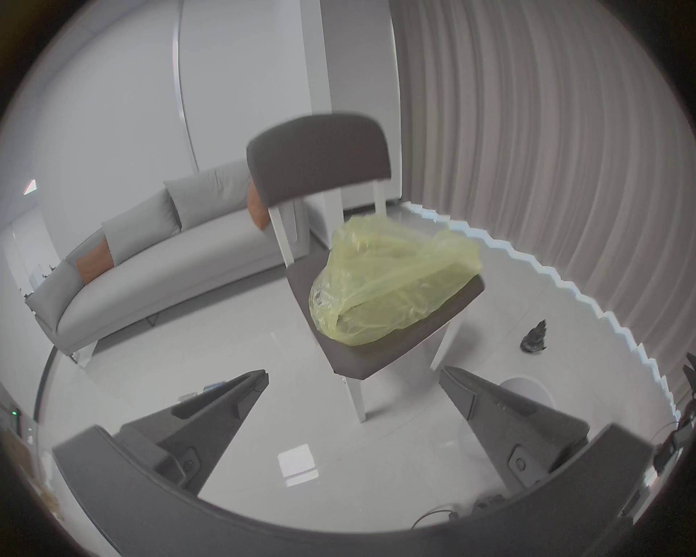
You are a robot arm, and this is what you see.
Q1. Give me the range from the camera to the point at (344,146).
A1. About 42.8 cm

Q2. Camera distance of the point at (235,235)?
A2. About 91.0 cm

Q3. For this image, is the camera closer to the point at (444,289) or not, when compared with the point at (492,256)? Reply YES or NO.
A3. YES

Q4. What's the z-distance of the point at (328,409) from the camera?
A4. About 57.5 cm

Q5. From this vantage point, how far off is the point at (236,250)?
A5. About 93.3 cm

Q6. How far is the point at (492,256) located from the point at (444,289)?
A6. About 128.7 cm

